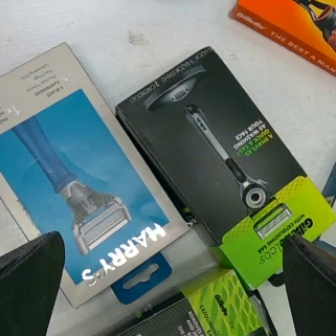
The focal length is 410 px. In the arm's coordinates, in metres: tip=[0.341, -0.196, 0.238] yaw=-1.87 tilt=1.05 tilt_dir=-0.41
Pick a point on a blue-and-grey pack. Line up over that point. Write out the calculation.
Blue-and-grey pack: at (70, 201)
Spot straight below the gripper: (141, 250)
Error right in the picture ≈ -0.057 m
Error up in the picture ≈ 0.038 m
Picture right, in the arm's axes = (cos(yaw), sin(yaw)) = (cos(-1.87), sin(-1.87)) = (-0.295, -0.956)
Picture up, in the arm's axes = (-sin(yaw), cos(yaw)) = (0.956, -0.295)
Move = error right × picture right + error up × picture up = -0.057 × (-0.295, -0.956) + 0.038 × (0.956, -0.295) = (0.053, 0.043) m
Goal = tip + move = (0.341, -0.196) + (0.053, 0.043) = (0.394, -0.153) m
Distance to move = √(0.053² + 0.043²) = 0.068 m
Lined up before moving (within 0.02 m)? 0.068 ≥ 0.02, so no
